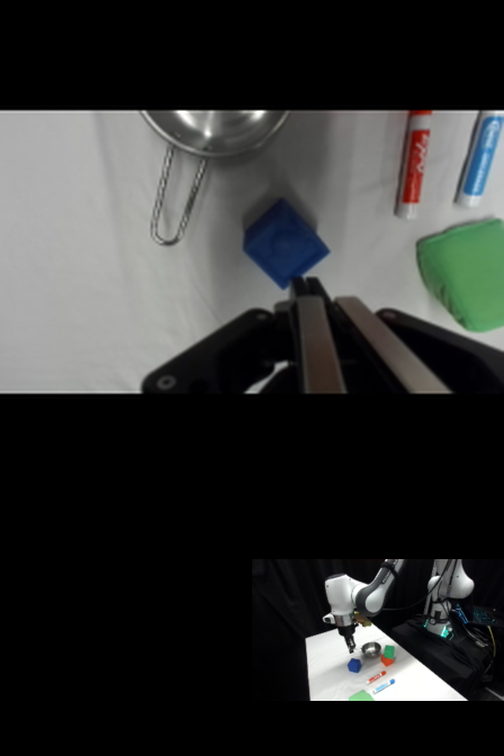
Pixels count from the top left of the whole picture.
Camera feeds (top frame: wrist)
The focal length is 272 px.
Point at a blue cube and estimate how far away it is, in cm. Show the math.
Position in the image: (286, 239)
Endpoints: (259, 267), (307, 222)
Size in the image = sqrt((307 - 259)**2 + (267 - 222)**2) = 66 px
Real size ~ 5.8 cm
Depth = focal length * real size / size in the image = 272 * 5.8 / 66 = 23.9 cm
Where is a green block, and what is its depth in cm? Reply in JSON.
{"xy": [464, 273], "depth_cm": 27.2}
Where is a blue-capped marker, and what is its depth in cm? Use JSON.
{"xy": [482, 158], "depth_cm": 25.6}
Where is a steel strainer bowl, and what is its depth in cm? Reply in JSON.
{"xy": [214, 127], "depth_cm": 25.4}
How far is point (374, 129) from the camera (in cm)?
26.0
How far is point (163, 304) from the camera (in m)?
0.315
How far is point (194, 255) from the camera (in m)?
0.296
